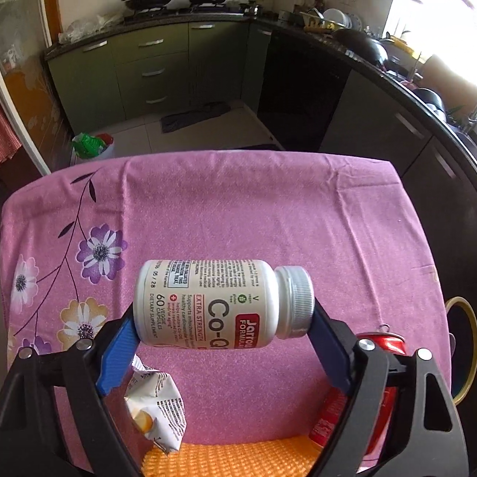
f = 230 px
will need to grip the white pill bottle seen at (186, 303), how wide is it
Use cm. Approx. 4 centimetres.
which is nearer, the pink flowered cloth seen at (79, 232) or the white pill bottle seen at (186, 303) The white pill bottle.
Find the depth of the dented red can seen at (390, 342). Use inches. Approx. 5 inches.
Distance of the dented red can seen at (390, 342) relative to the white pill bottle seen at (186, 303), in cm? Approx. 16 centimetres.
